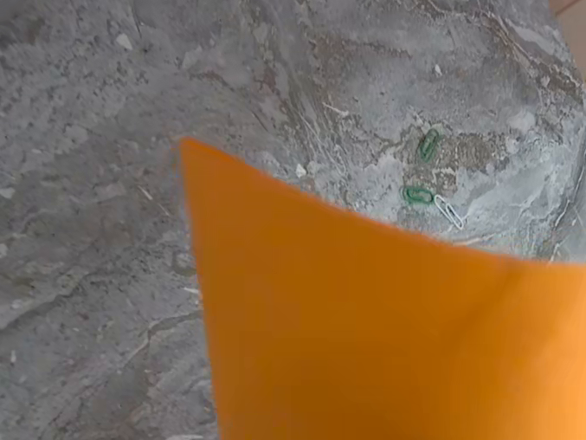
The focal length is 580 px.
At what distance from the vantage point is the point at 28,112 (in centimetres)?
24.2

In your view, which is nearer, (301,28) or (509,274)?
(509,274)

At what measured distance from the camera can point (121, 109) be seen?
0.852 ft

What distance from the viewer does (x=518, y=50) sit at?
17.39 inches

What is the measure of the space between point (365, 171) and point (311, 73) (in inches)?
2.10

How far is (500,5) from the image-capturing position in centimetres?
44.3

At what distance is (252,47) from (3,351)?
0.163m

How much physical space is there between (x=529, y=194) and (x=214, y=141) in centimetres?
23.8

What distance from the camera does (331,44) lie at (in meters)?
0.332

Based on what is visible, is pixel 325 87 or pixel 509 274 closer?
pixel 509 274

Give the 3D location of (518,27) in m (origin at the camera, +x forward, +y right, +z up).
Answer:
(0.450, 0.177, 0.142)

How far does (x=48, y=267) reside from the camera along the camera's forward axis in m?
0.229

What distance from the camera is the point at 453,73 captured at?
38.7 cm

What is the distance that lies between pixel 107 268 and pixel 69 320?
22 millimetres

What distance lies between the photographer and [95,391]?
0.224 m

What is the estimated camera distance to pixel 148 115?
26.5cm

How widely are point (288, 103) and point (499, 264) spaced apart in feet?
0.839

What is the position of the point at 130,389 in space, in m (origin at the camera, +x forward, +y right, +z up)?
(0.230, -0.056, -0.059)

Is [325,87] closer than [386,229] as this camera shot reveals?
No

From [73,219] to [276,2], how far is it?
0.147 m

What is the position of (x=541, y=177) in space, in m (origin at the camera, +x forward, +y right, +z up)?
(0.417, 0.186, 0.032)
